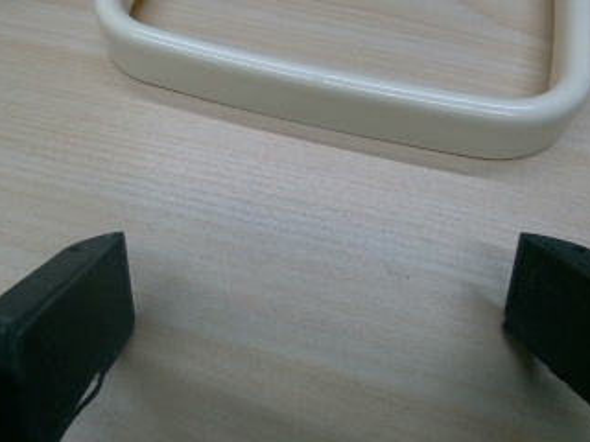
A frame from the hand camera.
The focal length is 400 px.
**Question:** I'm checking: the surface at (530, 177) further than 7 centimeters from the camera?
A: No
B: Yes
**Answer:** B

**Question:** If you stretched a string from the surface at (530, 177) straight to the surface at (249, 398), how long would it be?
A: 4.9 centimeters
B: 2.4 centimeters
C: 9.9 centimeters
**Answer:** C

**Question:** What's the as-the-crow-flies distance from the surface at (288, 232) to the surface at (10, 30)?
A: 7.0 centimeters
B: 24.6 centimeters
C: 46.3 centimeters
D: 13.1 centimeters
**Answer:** D

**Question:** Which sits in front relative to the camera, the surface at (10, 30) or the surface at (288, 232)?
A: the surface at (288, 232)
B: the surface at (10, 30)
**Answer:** A

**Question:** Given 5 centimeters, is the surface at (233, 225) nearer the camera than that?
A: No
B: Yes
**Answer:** A

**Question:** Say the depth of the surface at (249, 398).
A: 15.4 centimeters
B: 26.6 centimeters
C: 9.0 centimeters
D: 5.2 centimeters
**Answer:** C

